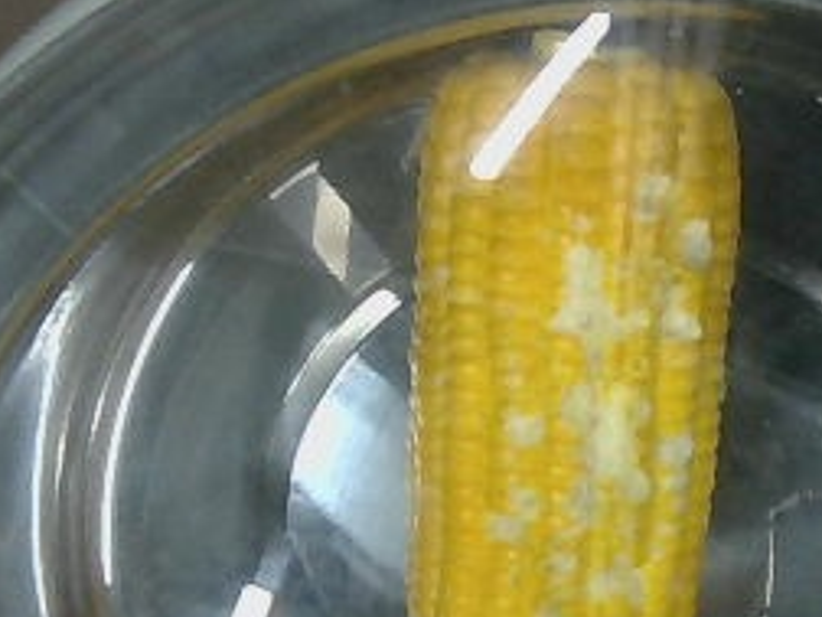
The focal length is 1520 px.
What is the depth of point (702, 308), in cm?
22.9
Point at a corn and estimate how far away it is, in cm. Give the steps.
Position in the image: (578, 197)
Edges: (414, 377), (717, 385)
Size in the image = sqrt((717 - 414)**2 + (385 - 377)**2) = 303 px
Real size ~ 4.7 cm
Depth = focal length * real size / size in the image = 1520 * 4.7 / 303 = 23.6 cm
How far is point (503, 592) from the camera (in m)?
0.236
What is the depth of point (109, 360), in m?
0.255
